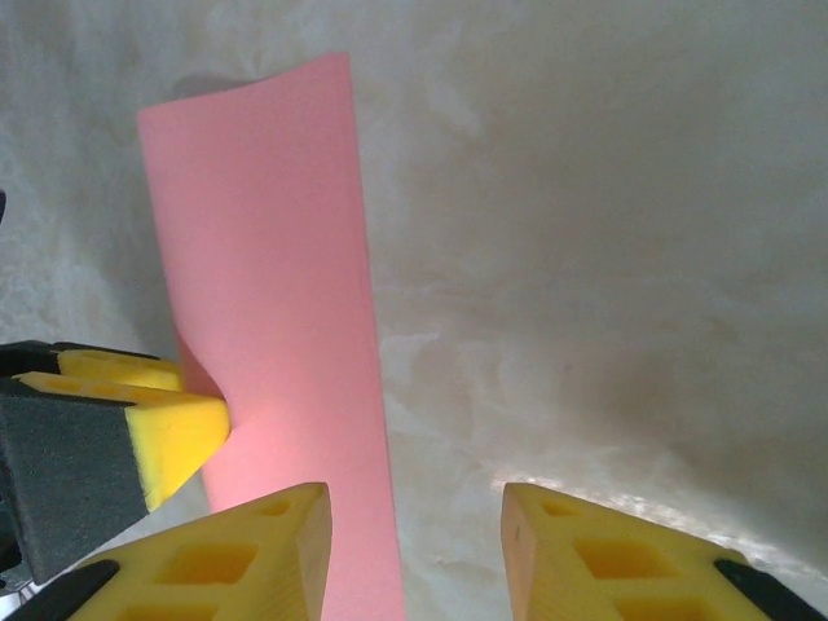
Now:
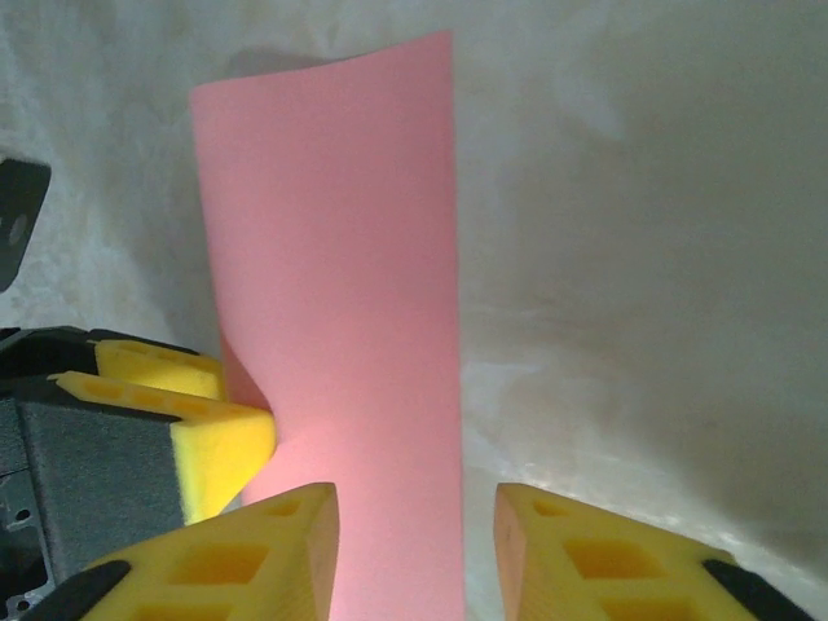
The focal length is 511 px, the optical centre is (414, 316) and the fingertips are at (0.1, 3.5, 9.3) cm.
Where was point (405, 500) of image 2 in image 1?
[343, 471]
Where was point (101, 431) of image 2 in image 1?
[61, 417]
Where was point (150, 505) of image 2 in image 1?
[112, 483]
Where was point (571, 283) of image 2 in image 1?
[455, 259]
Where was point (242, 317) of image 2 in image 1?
[198, 319]
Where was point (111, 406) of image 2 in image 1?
[71, 396]
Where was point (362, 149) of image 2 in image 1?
[286, 157]
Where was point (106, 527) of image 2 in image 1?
[72, 505]
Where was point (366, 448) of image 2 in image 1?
[309, 426]
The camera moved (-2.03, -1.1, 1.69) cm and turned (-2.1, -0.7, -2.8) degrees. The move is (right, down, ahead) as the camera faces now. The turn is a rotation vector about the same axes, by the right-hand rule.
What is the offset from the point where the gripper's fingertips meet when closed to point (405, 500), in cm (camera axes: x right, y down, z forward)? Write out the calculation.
Same point in image 1: (343, 471)
Lens distortion: small
Without the rotation = (343, 471) rotated by (2.1, 0.7, 2.8) degrees = (343, 447)
Shift in x = 343 - 405 = -62 px
Pixels from centre = 343 - 414 = -71 px
Depth = (focal length * move right - pixels from centre * move ahead) / shift = (511 * (-2.03) - (-71) * 1.69) / (-62) = (-1037.33 - (-119.99)) / (-62) = -917.34 / (-62) = 14.8 cm
Right of the camera = (x - centre x) * depth / focal length = (405 - 414) * 14.8 / 511 = -0.3 cm
Down from the camera = (y - centre y) * depth / focal length = (500 - 316) * 14.8 / 511 = 5.3 cm
Offset = (right, down, depth) - fingertips = (-0.3, 5.3, 14.8) - (0.1, 3.5, 9.3) = (-0.4, 1.8, 5.5) cm
Would the fingertips close on that exact spot? no
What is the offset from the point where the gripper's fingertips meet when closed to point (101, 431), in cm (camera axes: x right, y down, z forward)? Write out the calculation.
Same point in image 1: (61, 417)
Lens distortion: small
Without the rotation = (61, 417) rotated by (2.1, 0.7, 2.8) degrees = (68, 380)
Shift in y = 380 - 431 = -51 px
Pixels from centre = 380 - 316 = 64 px
Depth = (focal length * move down - pixels from centre * move ahead) / shift = (511 * (-1.1) - 64 * 1.69) / (-51) = (-562.1 - 108.16) / (-51) = -670.26 / (-51) = 13.1 cm
Right of the camera = (x - centre x) * depth / focal length = (101 - 414) * 13.1 / 511 = -8.0 cm
Down from the camera = (y - centre y) * depth / focal length = (431 - 316) * 13.1 / 511 = 2.9 cm
Offset = (right, down, depth) - fingertips = (-8.0, 2.9, 13.1) - (0.1, 3.5, 9.3) = (-8.1, -0.6, 3.8) cm
Would the fingertips close on that exact spot? no
